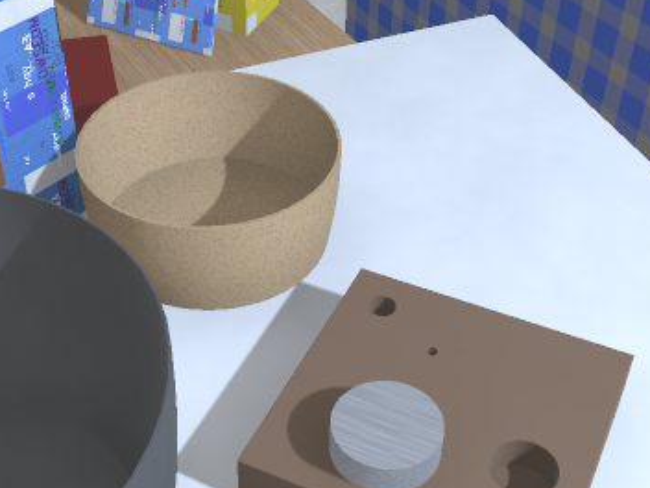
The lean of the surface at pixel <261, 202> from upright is 90 deg.
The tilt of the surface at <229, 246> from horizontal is 88 deg.
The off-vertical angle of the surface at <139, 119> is 3 deg.
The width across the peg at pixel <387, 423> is 4.9 cm.
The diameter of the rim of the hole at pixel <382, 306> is 1.4 cm.
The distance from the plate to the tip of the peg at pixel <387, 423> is 1.7 cm.
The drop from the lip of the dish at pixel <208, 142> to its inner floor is 5.9 cm.
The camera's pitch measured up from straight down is 49 deg.
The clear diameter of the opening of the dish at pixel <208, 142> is 14.1 cm.
